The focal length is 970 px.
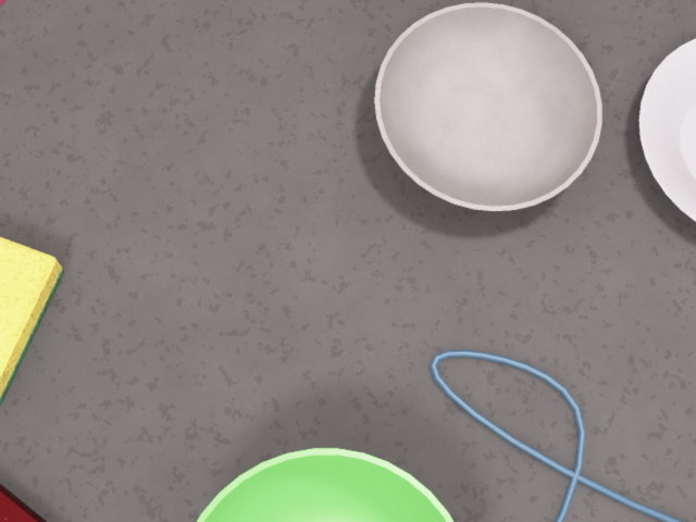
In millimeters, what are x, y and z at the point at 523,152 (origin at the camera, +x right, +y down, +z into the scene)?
(109, -67, 602)

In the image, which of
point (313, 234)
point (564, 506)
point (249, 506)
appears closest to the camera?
point (249, 506)

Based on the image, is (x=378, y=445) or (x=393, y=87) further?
(x=393, y=87)

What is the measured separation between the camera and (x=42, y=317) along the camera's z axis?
55.7cm

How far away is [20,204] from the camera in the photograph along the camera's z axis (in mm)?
578

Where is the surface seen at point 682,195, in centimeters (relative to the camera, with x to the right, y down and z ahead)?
(20.2, -4.0, 58.6)

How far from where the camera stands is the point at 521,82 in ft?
2.01

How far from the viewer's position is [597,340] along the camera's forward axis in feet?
1.88

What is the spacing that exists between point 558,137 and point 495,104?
0.04 meters

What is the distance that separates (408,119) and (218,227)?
135 millimetres

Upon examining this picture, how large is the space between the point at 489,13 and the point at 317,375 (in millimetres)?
246

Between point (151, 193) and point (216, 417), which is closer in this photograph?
point (216, 417)

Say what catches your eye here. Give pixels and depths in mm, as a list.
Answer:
- bowl (488, 107): 610 mm

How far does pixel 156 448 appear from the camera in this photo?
1.774ft

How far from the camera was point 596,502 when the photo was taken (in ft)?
1.79

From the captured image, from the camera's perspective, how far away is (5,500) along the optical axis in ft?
1.70

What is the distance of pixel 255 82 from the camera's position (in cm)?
61.1

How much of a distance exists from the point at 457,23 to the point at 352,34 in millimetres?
69
